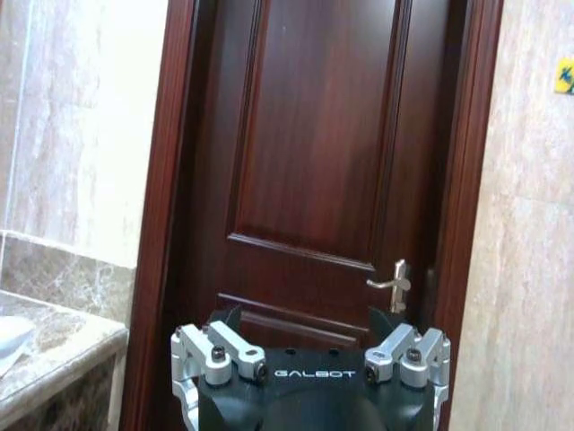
Question: Taking 1 m as the threshold, is the point at (241, 104) beyond it from the camera? Return a boolean.
Answer: False

Question: Estimate the real-world distance between the point at (542, 92) and the point at (391, 206).
Answer: roughly 0.411 m

Question: Guess how far the point at (512, 146) is from the lens.
Answer: I'd say 0.724 m.

Question: What is the distance between the camera and the point at (161, 190)?
Answer: It's about 0.745 m away.

Question: Distance from the point at (241, 104) to the point at (512, 146)?
Answer: Estimated: 0.719 m.

Question: Where along the depth axis is the point at (433, 157), counting from the camera?
Answer: 0.809 m or so.

